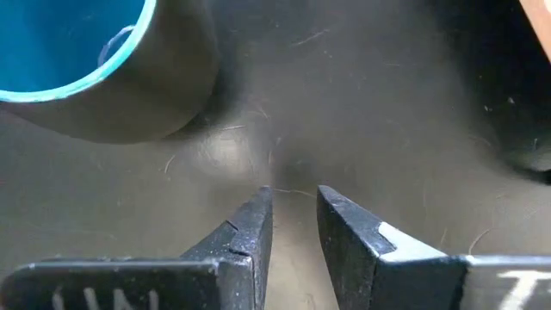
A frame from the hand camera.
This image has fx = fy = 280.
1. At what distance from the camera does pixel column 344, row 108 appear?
19.4 cm
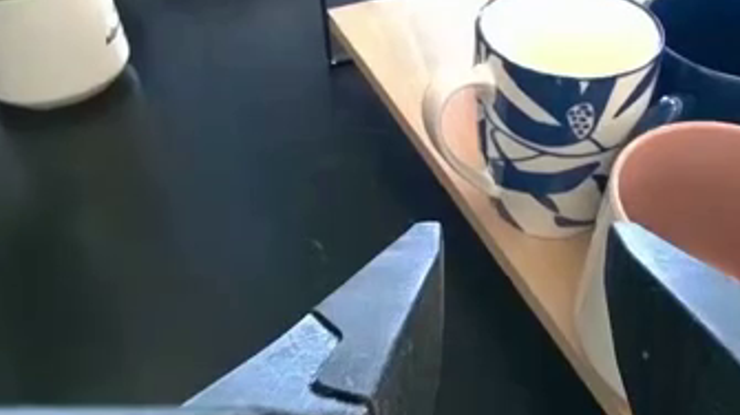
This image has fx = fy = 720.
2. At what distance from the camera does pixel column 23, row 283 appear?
42.1 cm
